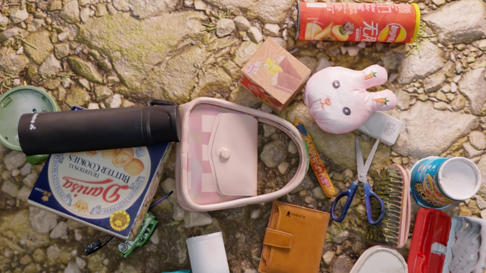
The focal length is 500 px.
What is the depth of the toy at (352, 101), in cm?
87.3
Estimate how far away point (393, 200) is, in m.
0.84
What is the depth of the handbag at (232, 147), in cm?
87.3
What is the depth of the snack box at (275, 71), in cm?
87.7
